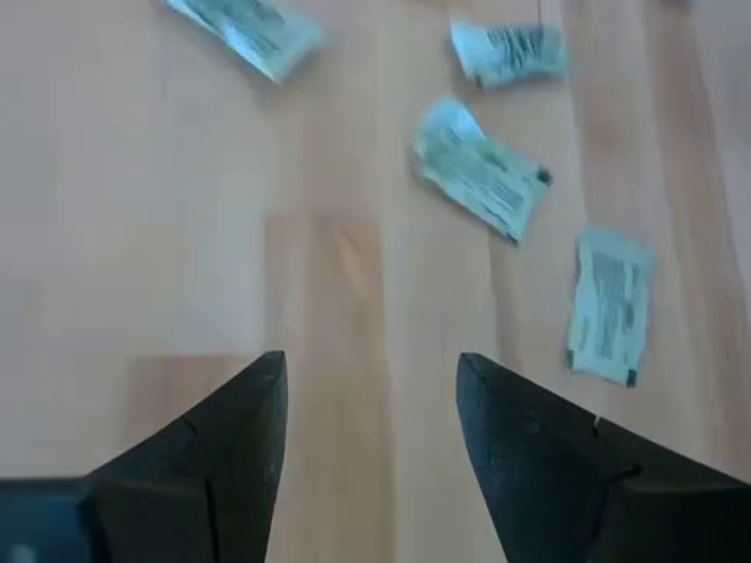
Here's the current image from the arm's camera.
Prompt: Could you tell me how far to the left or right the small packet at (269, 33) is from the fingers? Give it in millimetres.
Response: Left: 30 mm

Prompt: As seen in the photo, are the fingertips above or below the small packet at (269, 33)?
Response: Below

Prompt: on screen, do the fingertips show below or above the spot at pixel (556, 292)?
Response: Below

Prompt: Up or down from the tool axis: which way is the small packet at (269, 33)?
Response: Up

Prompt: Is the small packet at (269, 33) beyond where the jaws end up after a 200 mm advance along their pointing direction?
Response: No

